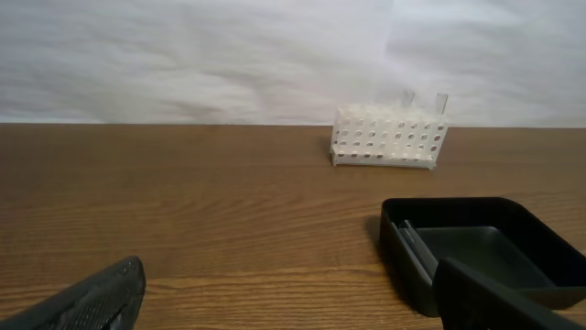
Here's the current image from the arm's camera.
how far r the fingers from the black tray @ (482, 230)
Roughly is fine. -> ~38 cm
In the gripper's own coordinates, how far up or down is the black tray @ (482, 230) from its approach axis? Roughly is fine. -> down by 17 cm
